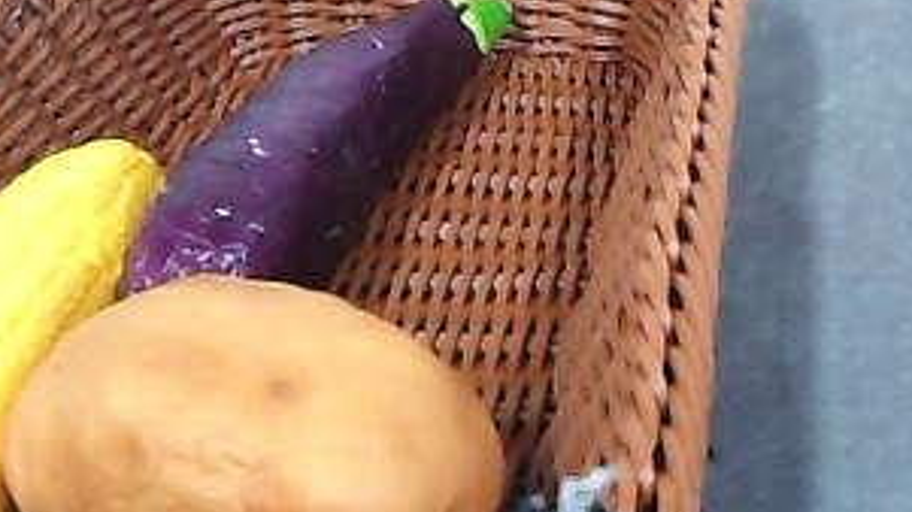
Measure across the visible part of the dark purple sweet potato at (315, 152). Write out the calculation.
Physical size ~ 3.9 cm
Edge pixels: (247, 104), (381, 198)
Apparent size = sqrt((381 - 247)**2 + (198 - 104)**2) = 164 px
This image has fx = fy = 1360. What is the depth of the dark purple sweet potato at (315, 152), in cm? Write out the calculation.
Depth = focal length * physical size / apparent size = 1360 * 3.9 / 164 = 32.3 cm
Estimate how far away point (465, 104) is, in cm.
38.8
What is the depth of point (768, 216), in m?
0.358
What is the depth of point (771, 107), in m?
0.402
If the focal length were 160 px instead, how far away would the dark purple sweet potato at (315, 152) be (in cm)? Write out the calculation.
Depth = focal length * physical size / apparent size = 160 * 3.9 / 164 = 3.8 cm
